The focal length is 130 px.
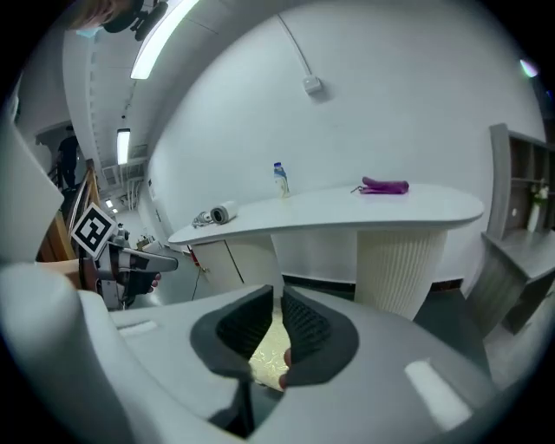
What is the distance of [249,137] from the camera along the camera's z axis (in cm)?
85.9

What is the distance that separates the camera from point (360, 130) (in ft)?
1.762

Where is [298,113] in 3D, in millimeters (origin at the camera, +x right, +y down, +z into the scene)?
(123, -644, 647)

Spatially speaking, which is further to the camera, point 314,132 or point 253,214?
point 314,132

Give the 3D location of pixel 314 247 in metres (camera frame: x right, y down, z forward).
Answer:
(0.260, 0.189, 0.910)

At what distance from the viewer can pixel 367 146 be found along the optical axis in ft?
1.807

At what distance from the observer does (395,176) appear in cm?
53.1

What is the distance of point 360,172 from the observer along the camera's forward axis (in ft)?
2.027

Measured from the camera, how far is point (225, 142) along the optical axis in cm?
97.5

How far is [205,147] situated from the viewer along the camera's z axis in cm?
111.5

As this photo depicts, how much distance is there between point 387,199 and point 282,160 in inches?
26.54

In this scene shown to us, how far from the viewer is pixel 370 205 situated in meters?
0.287

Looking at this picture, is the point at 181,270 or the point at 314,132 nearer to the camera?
the point at 314,132

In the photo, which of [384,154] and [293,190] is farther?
[293,190]

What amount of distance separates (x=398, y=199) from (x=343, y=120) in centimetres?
55.5

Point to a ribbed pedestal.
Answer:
(395, 261)

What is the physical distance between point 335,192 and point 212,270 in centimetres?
64.6

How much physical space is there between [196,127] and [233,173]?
77.0 cm
